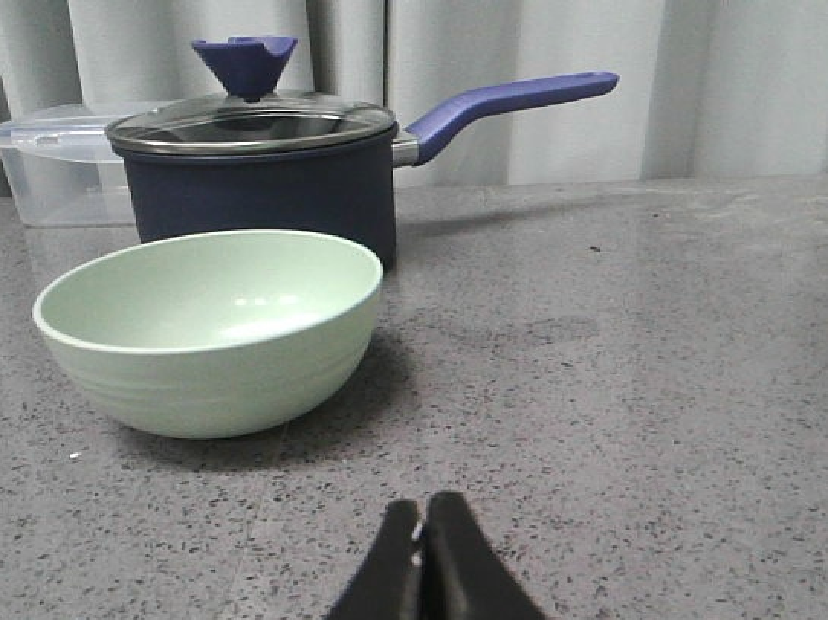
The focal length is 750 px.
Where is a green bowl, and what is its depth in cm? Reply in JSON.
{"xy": [213, 329], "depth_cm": 36.0}
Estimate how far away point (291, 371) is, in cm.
26.5
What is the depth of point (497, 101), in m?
0.500
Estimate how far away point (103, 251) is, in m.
0.533
